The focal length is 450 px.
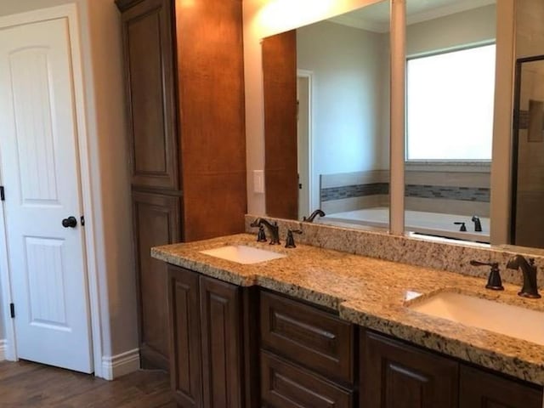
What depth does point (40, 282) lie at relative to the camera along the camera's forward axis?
2.91 meters

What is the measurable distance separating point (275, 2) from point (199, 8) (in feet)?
1.34

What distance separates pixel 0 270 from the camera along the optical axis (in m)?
3.03

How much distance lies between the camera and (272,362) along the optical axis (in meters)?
1.73

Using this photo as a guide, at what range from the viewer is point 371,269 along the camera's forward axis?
1.78m

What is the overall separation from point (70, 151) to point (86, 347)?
1217mm

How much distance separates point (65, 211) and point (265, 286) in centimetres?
164

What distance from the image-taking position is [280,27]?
2.41 metres

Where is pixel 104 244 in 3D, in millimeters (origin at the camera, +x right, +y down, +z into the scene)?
(-1004, 243, 2703)

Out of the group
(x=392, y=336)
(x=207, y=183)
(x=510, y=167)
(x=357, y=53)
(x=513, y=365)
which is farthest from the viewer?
(x=207, y=183)

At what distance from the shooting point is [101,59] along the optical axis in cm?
263

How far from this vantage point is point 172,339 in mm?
2205

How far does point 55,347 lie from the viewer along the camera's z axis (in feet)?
9.59

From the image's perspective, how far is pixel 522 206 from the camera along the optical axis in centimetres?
160

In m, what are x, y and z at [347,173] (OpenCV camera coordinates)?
(0.36, -0.15, 2.18)

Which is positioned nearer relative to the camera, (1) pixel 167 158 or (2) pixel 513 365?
(2) pixel 513 365

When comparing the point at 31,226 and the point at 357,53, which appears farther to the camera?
the point at 31,226

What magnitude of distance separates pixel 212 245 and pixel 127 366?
3.72ft

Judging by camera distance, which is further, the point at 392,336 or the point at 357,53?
the point at 357,53

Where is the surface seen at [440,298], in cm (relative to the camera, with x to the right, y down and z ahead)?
(56, 32, 150)

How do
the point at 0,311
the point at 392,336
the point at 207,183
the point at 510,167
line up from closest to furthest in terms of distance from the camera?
the point at 392,336 → the point at 510,167 → the point at 207,183 → the point at 0,311

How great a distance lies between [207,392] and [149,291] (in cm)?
90

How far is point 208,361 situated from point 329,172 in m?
1.06
